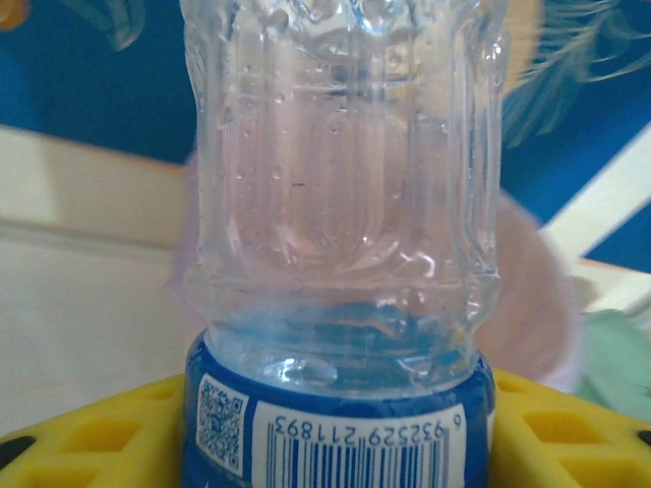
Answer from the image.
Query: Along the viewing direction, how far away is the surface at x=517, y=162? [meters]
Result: 0.534 meters.
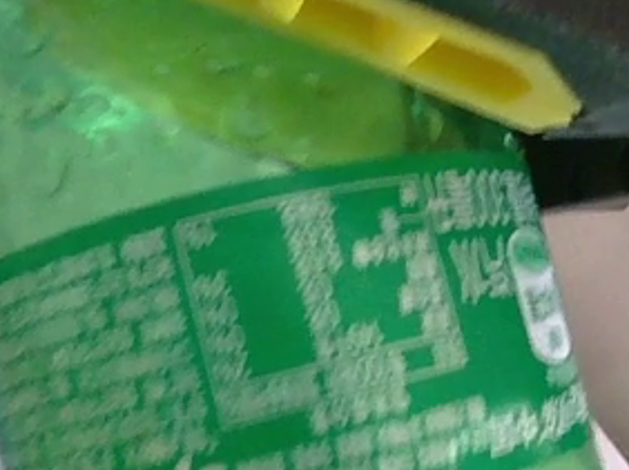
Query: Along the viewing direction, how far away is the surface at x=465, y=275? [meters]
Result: 0.082 meters.
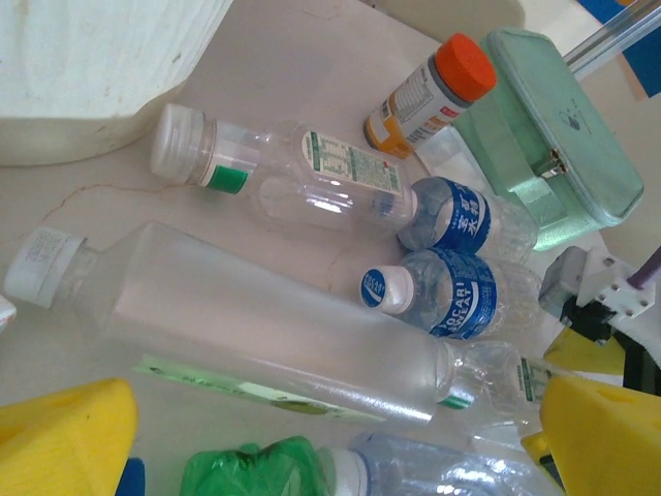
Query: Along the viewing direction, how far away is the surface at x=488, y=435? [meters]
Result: 0.303 meters.
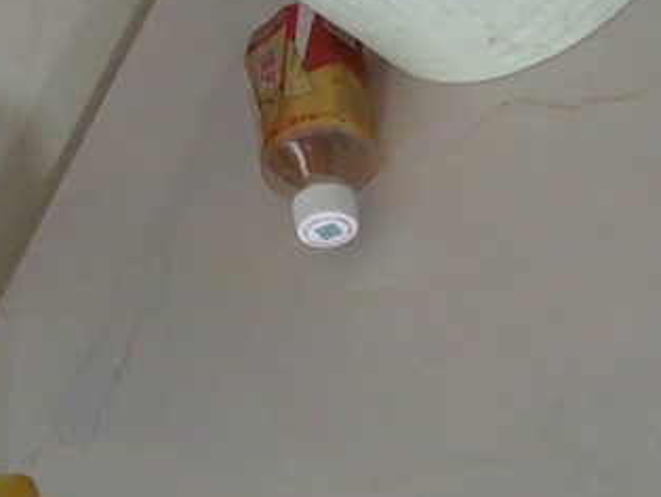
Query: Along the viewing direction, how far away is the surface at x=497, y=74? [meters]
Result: 0.395 meters.
